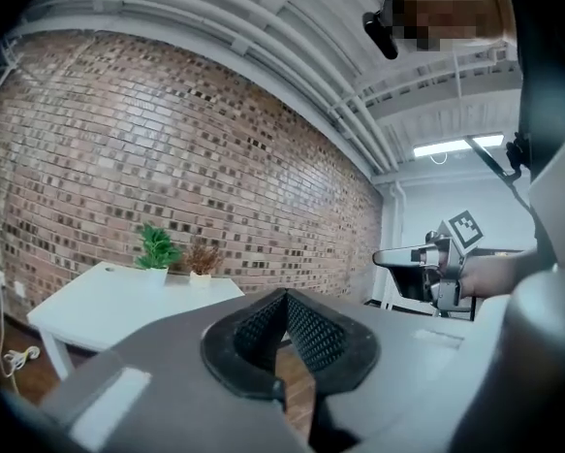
[request] I'm checking: the spot at (x=337, y=154) further than 1 m from the camera? Write 1 for yes and 0 for no.
[reply] 1
[request] Depth estimate for the spot at (x=350, y=113), please.
[reply] 1.24 m
[request] Guess how far the spot at (x=323, y=117) is from the lens.
[reply] 1.52 m
[request] What's the depth of the spot at (x=361, y=261) in this frame?
[reply] 2.21 m
[request] So how far away from us is the spot at (x=356, y=263) in this picture?
[reply] 2.06 m
